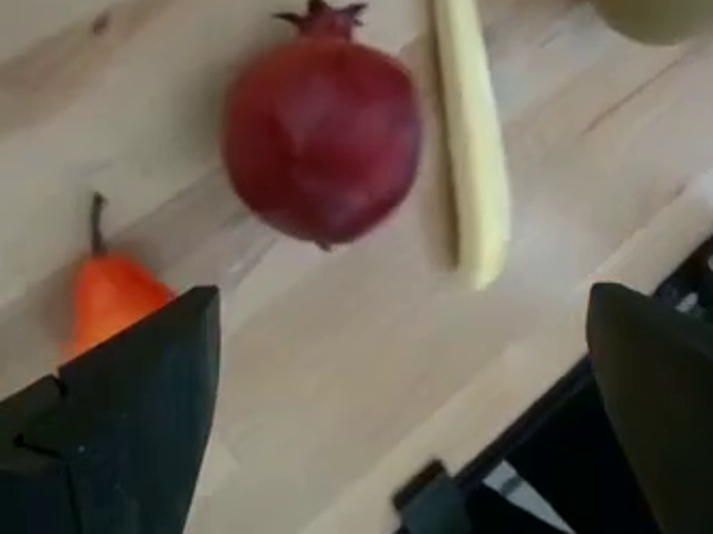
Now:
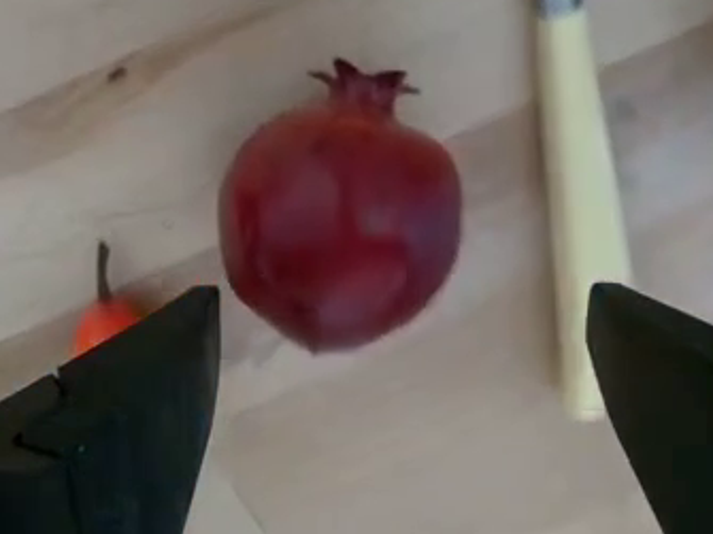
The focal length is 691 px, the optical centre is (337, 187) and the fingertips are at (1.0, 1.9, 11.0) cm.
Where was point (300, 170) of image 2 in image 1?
[310, 86]
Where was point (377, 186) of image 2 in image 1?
[375, 93]
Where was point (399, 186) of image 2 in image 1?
[389, 92]
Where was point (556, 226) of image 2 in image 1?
[453, 129]
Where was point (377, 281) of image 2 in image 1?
[379, 174]
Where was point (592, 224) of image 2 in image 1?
[482, 123]
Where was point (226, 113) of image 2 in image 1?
[192, 62]
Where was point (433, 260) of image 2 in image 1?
[419, 147]
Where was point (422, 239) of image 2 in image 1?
[408, 136]
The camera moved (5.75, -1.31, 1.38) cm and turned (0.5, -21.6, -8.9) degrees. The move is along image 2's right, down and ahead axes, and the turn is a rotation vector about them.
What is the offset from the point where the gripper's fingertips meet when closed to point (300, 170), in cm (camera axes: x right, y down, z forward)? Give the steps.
Match in image 1: (310, 86)
Lens distortion: small
Corrected for the turn = (310, 86) rotated by (-0.5, 21.6, 8.9) degrees = (596, 104)
Shift in x = 596 − 300 = 296 px
Pixels from centre = 596 − 337 = 259 px
Depth = (focal length × move right − pixels from centre × move ahead) / shift = (691 × 5.75 − 259 × 1.38) / 296 = (3973.25 − 357.42) / 296 = 3615.83 / 296 = 12.2 cm
Right of the camera = (x − centre x) × depth / focal length = (300 − 337) × 12.2 / 691 = -0.7 cm
Down from the camera = (y − centre y) × depth / focal length = (170 − 187) × 12.2 / 691 = -0.3 cm
From the fingertips = (right, down, depth) − fingertips = (-0.7, -0.3, 12.2) − (1.0, 1.9, 11.0) = (-1.7, -2.2, 1.2) cm
Is that point where the fingertips would close? no
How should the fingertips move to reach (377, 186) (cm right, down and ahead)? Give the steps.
Match in image 1: (375, 93)
Lens distortion: small
Corrected for the turn = (375, 93) rotated by (-0.5, 21.6, 8.9) degrees = (670, 119)
Shift in x = 670 − 377 = 293 px
Pixels from centre = 670 − 337 = 333 px
Depth = (focal length × move right − pixels from centre × move ahead) / shift = (691 × 5.75 − 333 × 1.38) / 293 = (3973.25 − 459.54) / 293 = 3513.71 / 293 = 12.0 cm
Right of the camera = (x − centre x) × depth / focal length = (377 − 337) × 12.0 / 691 = 0.7 cm
Down from the camera = (y − centre y) × depth / focal length = (186 − 187) × 12.0 / 691 = 0.0 cm
From the fingertips = (right, down, depth) − fingertips = (0.7, 0.0, 12.0) − (1.0, 1.9, 11.0) = (-0.3, -1.9, 1.0) cm
Is that point where the fingertips would close? no
